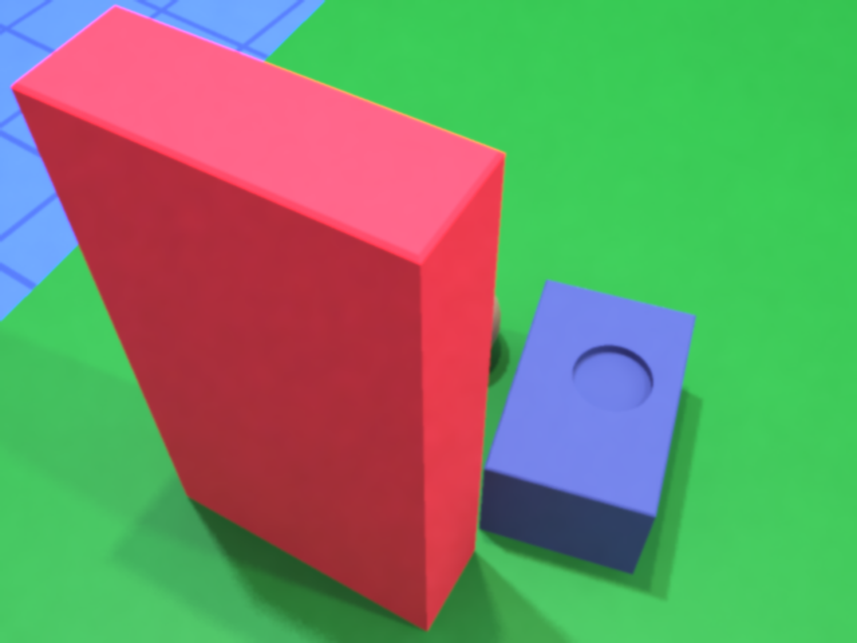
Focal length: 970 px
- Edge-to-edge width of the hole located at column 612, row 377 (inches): 0.9
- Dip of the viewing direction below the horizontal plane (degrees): 52
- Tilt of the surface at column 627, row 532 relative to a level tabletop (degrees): 90
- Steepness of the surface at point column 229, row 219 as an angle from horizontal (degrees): 90
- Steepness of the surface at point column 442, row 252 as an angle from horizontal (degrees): 90
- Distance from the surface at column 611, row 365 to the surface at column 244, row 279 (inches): 5.2
